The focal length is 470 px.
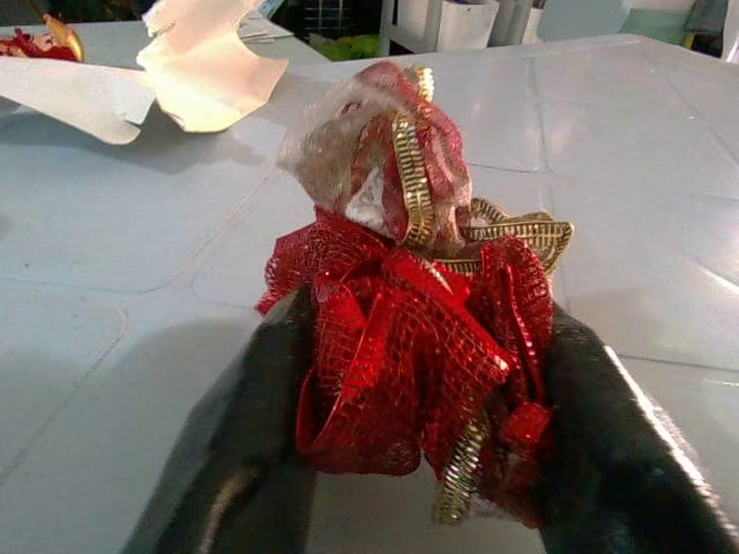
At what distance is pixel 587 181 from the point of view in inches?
8.83

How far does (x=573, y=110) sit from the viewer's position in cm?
30.5

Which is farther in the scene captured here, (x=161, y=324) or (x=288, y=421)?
(x=161, y=324)

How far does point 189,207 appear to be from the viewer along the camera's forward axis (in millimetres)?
170

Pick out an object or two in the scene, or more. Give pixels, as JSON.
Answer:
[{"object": "scrunched red mesh ribbon", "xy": [404, 335]}]

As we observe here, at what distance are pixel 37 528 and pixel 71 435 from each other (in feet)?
0.061

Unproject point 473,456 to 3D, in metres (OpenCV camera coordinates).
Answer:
(0.015, 0.025, 0.065)

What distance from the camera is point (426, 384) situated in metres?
0.067

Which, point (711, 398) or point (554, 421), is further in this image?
point (711, 398)

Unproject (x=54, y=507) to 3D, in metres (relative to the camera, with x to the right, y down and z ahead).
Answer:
(-0.056, 0.042, 0.083)

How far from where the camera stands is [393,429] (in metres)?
0.067

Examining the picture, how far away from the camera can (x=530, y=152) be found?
24.3 centimetres

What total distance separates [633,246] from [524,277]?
0.434 ft

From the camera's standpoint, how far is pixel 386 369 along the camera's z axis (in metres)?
0.065

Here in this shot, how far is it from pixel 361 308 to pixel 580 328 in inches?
1.33

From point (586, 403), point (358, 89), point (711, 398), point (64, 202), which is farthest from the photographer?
point (64, 202)

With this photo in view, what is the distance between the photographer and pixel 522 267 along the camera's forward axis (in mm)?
74

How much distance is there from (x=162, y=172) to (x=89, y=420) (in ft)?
0.383
